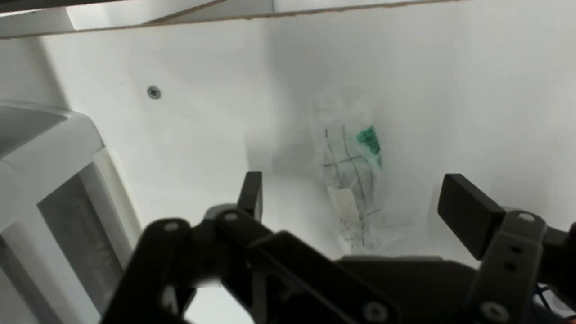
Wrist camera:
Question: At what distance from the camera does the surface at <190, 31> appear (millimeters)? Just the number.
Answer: 167

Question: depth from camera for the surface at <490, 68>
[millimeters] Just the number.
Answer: 155

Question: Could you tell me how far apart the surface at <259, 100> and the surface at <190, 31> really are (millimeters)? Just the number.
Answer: 49

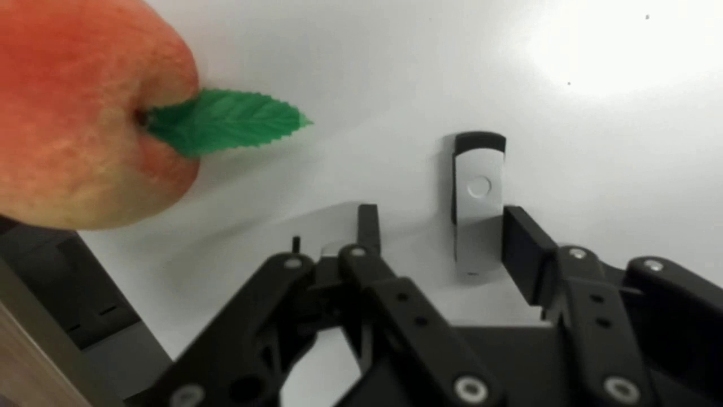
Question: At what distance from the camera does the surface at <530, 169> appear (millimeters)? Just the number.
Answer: 175

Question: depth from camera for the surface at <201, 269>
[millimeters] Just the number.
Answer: 199

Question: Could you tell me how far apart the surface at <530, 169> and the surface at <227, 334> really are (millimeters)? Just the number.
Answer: 138

